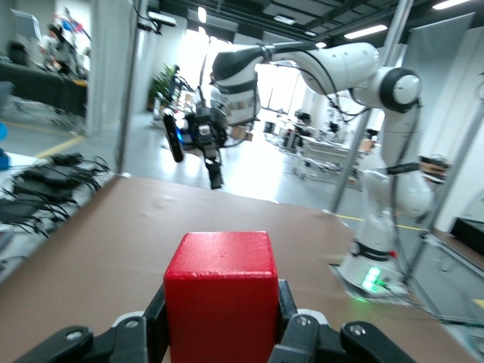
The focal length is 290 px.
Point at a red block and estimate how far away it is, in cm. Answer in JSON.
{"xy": [221, 275], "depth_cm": 12.4}
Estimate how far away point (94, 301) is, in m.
0.671
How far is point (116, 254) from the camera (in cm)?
85.9
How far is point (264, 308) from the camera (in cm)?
12.7
